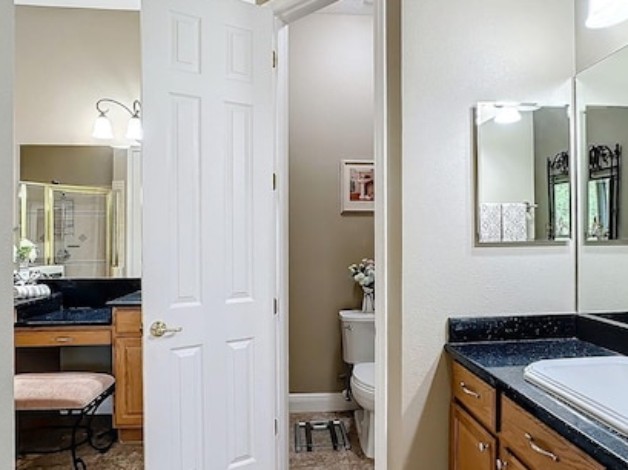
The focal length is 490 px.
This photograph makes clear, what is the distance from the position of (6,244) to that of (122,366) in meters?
2.09

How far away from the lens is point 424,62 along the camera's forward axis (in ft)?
6.08

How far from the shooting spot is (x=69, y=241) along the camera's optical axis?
335 cm

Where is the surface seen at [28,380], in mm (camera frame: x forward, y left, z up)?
(2652, 1522, -774)

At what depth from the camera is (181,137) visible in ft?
6.79

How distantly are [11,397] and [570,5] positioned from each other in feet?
7.33

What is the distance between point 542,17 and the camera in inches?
75.3

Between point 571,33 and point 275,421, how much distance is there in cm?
212

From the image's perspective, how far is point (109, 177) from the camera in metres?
3.40

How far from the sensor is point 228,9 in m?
2.18

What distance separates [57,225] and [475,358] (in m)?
2.87

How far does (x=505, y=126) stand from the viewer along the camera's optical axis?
6.21 feet

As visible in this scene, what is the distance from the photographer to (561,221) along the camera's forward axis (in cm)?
193

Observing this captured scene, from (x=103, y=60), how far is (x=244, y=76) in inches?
67.7

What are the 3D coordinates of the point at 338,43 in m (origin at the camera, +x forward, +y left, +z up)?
(3.46, -0.18, 1.34)

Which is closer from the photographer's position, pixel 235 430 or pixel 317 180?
pixel 235 430

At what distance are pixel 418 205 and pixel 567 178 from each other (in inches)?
25.0

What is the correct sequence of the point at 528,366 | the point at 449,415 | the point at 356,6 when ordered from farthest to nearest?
the point at 356,6 → the point at 449,415 → the point at 528,366

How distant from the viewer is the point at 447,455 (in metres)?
1.87

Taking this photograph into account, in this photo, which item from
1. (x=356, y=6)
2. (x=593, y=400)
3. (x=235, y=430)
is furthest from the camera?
(x=356, y=6)

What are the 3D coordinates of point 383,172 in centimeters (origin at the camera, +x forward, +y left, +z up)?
(189, -27, 24)

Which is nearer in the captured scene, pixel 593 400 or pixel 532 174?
pixel 593 400

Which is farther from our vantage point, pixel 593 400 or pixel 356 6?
pixel 356 6
